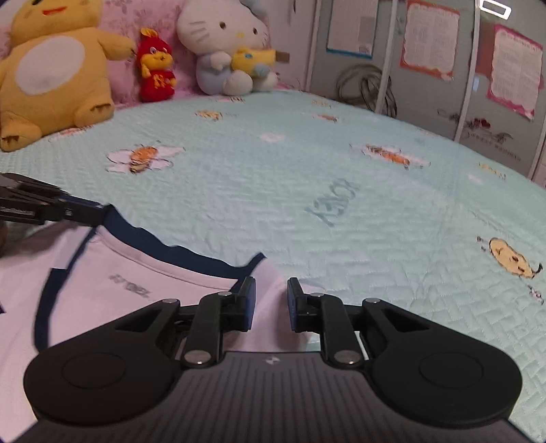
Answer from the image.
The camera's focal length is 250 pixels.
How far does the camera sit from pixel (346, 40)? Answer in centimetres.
Close to 164.4 cm.
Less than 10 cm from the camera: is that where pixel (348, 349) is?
yes
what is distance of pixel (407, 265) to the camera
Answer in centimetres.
The camera is 21.5 cm from pixel (407, 265).
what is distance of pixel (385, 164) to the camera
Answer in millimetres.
About 436 mm.
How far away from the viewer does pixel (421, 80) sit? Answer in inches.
Around 57.2 in.
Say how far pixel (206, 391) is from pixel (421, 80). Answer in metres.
Best guess: 2.104 m.
